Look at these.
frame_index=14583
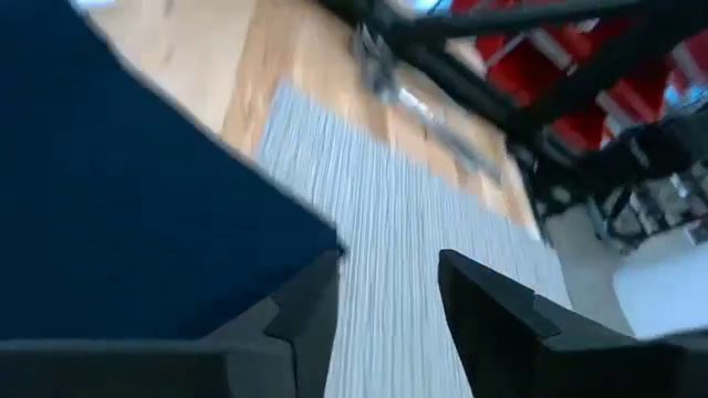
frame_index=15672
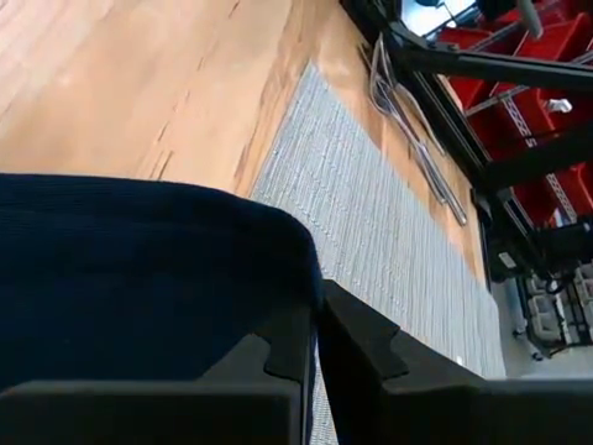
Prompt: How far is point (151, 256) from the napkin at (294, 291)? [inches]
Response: 2.6 in

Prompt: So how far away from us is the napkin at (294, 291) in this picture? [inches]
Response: 3.8 in from the camera.

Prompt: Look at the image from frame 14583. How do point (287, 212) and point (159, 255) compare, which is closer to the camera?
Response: I'd say point (159, 255).

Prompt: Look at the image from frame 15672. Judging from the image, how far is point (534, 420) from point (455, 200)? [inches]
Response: Somewhere around 18.2 in.

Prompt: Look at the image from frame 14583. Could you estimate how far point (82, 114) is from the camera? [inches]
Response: Estimated at 6.5 in.

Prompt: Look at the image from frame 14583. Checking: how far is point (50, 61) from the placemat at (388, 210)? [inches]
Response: About 8.1 in.

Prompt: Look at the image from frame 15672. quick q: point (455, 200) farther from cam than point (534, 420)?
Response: yes

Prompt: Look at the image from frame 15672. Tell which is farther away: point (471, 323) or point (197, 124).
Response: I think point (471, 323).

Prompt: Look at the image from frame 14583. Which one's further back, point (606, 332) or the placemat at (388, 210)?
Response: The placemat at (388, 210) is the farther one.

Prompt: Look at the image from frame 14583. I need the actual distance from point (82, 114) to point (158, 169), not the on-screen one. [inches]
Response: ~1.6 in

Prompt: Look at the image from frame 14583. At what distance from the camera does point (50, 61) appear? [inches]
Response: Estimated at 6.6 in.

